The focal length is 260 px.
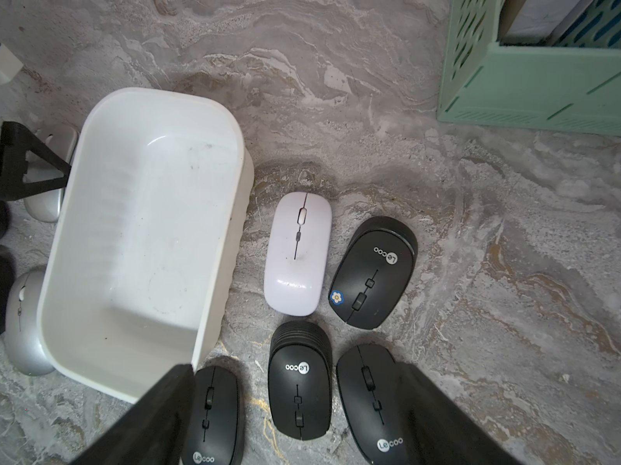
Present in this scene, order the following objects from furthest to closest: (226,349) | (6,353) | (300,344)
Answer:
(6,353) > (226,349) > (300,344)

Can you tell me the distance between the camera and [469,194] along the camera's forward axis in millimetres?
255

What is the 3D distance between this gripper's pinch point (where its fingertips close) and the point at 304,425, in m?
0.180

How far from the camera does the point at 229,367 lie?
0.268 metres

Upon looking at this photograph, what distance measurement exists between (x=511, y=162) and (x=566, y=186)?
1.92 inches

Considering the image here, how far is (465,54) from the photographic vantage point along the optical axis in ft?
0.698

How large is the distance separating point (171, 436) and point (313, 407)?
0.181m

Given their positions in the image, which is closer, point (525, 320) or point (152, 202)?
point (525, 320)

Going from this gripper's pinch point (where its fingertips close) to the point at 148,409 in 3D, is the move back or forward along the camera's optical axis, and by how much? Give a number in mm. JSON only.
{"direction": "back", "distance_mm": 27}

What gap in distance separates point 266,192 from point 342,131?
99 millimetres

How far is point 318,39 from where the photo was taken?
281 millimetres

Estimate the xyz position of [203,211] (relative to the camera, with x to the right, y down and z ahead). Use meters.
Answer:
(-0.118, -0.022, 0.278)

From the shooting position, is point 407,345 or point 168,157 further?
point 168,157

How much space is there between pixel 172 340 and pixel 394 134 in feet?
1.005

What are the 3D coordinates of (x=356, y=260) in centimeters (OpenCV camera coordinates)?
(4.0, 2.3, 23.5)

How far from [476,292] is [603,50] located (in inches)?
6.93

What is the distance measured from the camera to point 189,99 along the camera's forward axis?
22.1 cm

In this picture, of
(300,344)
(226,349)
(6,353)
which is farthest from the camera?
(6,353)

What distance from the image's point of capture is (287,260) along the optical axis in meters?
0.243

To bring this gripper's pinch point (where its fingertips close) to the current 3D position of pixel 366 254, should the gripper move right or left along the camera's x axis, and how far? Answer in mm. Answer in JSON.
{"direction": "right", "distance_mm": 53}

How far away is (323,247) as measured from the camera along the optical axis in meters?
0.243

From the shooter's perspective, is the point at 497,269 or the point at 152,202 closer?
the point at 497,269

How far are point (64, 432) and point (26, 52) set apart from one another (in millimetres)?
453

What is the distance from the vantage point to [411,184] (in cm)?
26.1

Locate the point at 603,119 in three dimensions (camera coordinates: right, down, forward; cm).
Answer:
(23.7, -8.5, 22.5)

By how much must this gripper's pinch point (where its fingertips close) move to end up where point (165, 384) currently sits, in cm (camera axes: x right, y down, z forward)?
(-4.0, -0.6, -1.8)

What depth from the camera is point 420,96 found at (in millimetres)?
265
